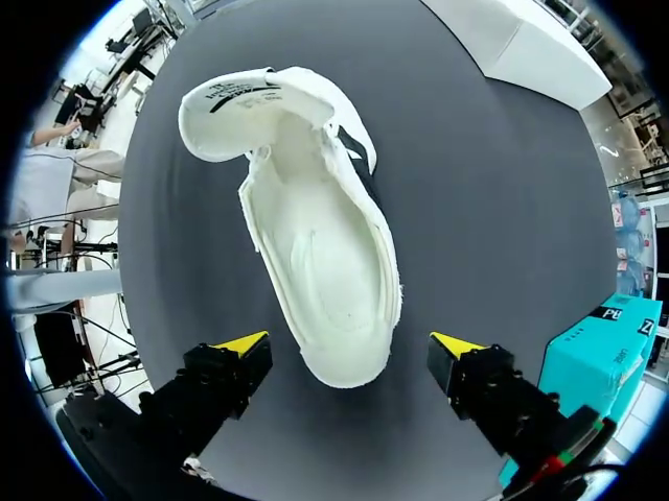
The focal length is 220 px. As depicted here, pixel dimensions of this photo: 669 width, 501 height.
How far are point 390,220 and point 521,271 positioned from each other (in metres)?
0.173

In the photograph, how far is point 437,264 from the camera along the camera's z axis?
0.209m

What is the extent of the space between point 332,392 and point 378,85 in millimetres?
372

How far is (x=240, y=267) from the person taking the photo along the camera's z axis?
218 mm

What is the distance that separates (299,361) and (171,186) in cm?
29.1

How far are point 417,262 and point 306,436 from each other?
0.884 ft

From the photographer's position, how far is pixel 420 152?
8.16 inches

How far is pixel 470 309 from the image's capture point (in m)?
0.207

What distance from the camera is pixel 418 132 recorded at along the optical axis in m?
0.207

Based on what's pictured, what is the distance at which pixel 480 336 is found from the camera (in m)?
0.206

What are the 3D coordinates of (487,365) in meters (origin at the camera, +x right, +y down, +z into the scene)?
(0.050, 0.040, 0.061)

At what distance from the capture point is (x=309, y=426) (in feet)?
0.716

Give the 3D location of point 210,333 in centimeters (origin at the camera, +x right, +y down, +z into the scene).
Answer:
(-17.3, 9.5, 22.1)

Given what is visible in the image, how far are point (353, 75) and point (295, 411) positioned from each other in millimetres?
432

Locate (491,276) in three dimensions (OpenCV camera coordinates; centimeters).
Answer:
(15.6, 2.1, 20.5)

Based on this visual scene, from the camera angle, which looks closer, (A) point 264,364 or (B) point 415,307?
(A) point 264,364

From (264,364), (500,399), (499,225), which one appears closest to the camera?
(500,399)

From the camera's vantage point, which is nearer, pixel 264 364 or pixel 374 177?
pixel 264 364

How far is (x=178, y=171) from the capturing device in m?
0.222

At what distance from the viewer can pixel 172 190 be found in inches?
8.74

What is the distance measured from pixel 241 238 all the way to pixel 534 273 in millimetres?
350

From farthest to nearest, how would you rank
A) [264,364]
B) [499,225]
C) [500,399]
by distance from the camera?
[499,225] → [264,364] → [500,399]

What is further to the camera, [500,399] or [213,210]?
[213,210]
